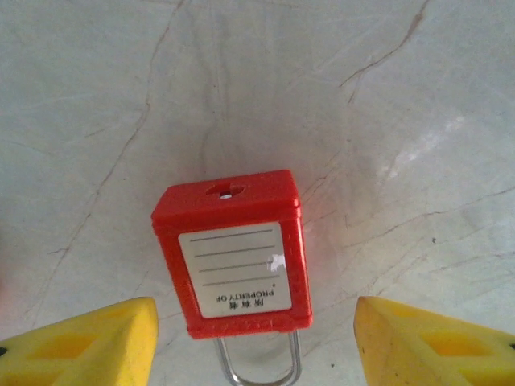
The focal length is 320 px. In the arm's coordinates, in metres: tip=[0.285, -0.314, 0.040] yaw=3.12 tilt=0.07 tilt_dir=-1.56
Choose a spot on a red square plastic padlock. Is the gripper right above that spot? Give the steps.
Red square plastic padlock: at (229, 232)
Spot straight below the gripper: (255, 312)
Offset right in the image ≈ -0.007 m
Offset up in the image ≈ 0.028 m
Image right, in the arm's axes = (cos(yaw), sin(yaw)) = (cos(3.12), sin(3.12)) = (-1.000, 0.022)
Image up, in the arm's axes = (-sin(yaw), cos(yaw)) = (-0.022, -1.000)
Move = offset right × image right + offset up × image up = -0.007 × (-1.000, 0.022) + 0.028 × (-0.022, -1.000) = (0.006, -0.028) m
New position = tip + move = (0.285, -0.314) + (0.006, -0.028) = (0.291, -0.342) m
Length of the move = √(0.006² + (-0.028)²) = 0.029 m
Lined up (within 0.02 m)? 0.029 ≥ 0.02, so no
